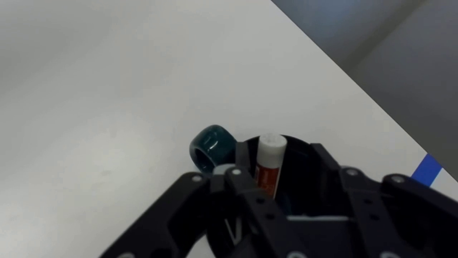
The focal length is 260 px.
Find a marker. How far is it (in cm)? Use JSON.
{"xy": [271, 154], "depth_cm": 17.3}
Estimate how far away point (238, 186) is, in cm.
11.2
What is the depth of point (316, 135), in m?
0.302
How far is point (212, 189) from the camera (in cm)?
12.0
